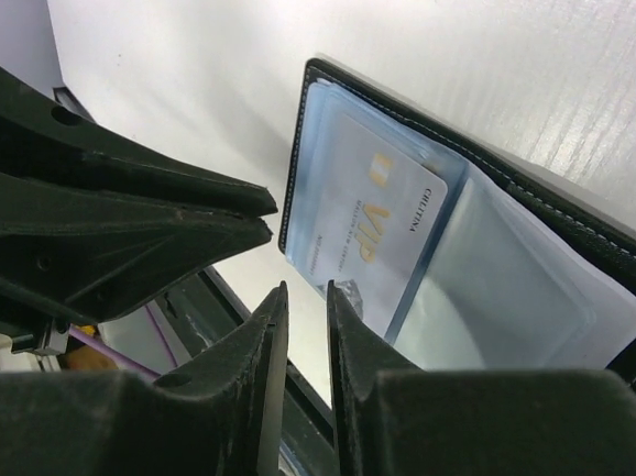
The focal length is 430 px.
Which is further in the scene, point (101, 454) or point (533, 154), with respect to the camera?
point (533, 154)

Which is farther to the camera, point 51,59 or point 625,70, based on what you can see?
point 51,59

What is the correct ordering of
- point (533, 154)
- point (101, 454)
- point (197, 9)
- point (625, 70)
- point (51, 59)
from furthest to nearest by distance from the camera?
point (51, 59) > point (197, 9) > point (533, 154) > point (625, 70) > point (101, 454)

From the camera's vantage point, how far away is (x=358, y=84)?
0.533 feet

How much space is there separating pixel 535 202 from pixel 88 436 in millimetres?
122

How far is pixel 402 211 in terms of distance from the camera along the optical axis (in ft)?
0.50

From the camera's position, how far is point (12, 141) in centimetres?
14.1

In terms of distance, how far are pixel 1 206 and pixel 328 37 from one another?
128 mm

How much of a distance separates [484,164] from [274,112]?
0.12m

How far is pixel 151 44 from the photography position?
1.020 feet

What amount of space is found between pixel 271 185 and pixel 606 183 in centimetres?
16.4

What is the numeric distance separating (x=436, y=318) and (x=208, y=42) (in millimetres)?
198

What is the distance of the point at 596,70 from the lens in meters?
0.10

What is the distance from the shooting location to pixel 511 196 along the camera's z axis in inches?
5.01

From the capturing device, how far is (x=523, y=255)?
13.0cm

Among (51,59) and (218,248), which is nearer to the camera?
(218,248)

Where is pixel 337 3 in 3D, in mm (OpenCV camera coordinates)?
(7, -89, 163)

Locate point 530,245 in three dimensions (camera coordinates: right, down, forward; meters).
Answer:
(0.064, 0.002, 0.127)

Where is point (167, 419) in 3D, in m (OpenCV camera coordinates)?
(-0.015, 0.019, 0.044)

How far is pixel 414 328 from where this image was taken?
0.17 meters

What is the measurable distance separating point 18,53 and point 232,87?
518 mm

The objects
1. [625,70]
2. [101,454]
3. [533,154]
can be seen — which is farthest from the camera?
[533,154]

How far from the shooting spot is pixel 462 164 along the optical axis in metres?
0.14
